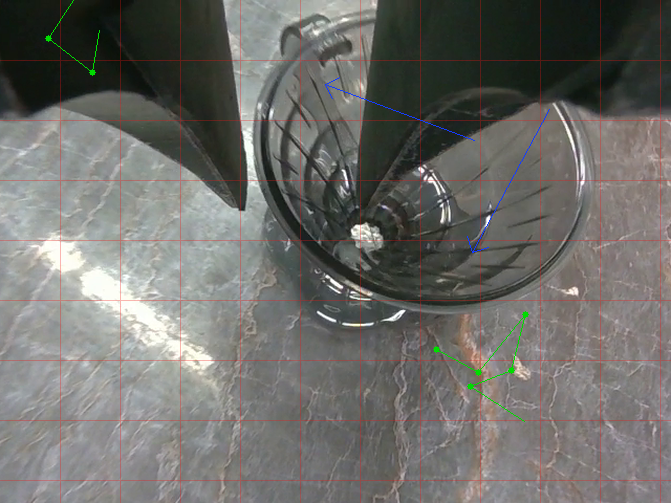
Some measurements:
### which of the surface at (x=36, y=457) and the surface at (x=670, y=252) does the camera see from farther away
surface at (x=670, y=252)

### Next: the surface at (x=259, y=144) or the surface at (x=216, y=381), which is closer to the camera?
surface at (x=259, y=144)

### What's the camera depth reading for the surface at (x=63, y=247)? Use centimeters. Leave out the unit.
19.2

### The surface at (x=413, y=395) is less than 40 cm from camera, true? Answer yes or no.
Yes

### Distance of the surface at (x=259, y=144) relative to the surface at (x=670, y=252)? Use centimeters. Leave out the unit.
21.9

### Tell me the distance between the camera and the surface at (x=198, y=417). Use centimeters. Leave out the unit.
17.9

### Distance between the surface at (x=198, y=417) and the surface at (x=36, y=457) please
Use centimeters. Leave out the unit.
6.3

